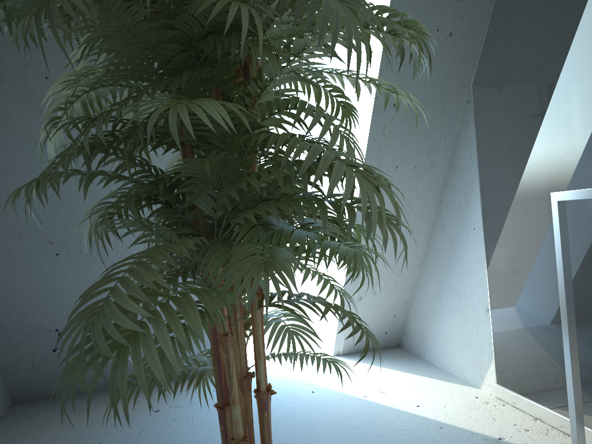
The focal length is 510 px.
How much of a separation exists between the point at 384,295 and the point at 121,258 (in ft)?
4.72

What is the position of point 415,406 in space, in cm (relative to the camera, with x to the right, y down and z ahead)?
(51, 80, 221)

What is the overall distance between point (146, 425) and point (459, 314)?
5.03 ft

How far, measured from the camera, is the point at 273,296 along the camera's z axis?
1123 millimetres

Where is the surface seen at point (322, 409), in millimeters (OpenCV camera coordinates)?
(119, 829, 2273)

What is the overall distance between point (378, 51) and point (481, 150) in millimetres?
612

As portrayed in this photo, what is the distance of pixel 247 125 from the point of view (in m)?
0.81

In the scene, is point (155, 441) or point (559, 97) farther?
point (155, 441)

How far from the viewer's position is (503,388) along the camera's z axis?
2.18 meters

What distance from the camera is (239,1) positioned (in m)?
0.92

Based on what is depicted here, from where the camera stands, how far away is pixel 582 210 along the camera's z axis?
1677mm

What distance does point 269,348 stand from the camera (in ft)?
10.7

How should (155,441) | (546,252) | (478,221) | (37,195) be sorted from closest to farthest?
(37,195), (546,252), (155,441), (478,221)

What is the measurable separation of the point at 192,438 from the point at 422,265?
58.4 inches

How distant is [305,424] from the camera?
212 centimetres

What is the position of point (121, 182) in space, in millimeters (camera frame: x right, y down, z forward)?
(-723, -161, 2120)

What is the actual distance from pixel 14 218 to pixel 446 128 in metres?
1.90

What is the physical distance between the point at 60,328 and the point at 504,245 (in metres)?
2.09

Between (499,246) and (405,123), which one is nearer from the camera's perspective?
(499,246)

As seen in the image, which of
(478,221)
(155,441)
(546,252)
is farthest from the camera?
(478,221)

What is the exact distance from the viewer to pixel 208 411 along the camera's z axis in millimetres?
2363

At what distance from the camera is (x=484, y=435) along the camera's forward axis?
188 centimetres

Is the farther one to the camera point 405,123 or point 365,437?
point 405,123
